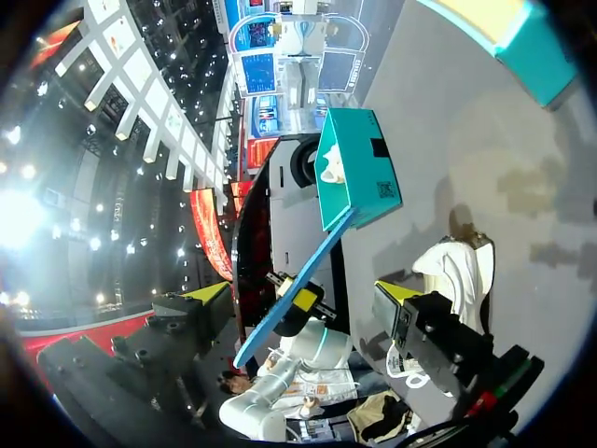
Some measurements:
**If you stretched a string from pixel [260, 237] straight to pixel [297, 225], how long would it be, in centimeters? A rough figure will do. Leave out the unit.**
58

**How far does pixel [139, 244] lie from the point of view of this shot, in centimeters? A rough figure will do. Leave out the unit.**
404

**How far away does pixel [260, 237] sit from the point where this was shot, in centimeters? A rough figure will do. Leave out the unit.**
286

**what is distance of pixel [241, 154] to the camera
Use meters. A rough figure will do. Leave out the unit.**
6.91

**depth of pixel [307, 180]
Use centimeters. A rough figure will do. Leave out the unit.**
291

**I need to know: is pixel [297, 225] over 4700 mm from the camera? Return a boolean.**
false

